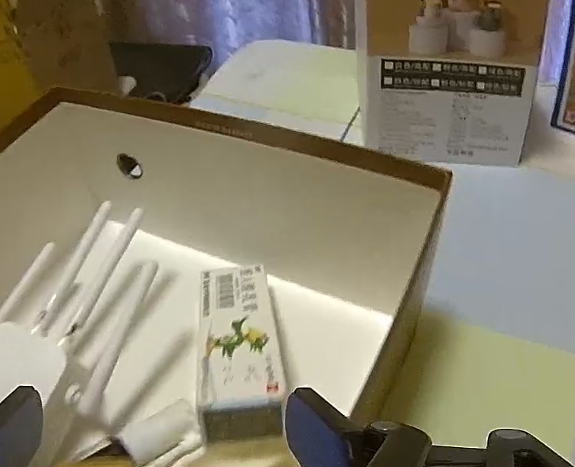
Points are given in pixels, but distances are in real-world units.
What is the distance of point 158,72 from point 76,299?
1255 mm

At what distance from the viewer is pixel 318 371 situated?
1.047 feet

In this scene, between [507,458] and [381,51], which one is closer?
[507,458]

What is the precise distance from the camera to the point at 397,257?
12.05 inches

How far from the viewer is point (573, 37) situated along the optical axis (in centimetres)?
41.9

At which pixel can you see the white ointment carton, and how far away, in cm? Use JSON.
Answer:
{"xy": [238, 344], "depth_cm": 27.1}

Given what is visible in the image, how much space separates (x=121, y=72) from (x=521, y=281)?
53.95 inches

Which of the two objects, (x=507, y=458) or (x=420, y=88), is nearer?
(x=507, y=458)

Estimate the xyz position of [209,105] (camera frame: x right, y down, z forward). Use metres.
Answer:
(-0.070, -0.119, 0.522)

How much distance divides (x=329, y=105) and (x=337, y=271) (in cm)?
22.2

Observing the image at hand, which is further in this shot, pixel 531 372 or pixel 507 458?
pixel 531 372

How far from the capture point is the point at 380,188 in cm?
28.0

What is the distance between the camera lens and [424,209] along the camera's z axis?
0.905 feet

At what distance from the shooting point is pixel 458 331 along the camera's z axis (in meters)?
0.34

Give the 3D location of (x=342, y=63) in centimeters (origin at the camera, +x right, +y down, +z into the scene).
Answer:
(6.0, -17.2, 56.7)

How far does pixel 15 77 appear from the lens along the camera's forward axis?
919 millimetres

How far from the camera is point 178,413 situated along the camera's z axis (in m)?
0.29

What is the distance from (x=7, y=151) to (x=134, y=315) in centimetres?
13.0
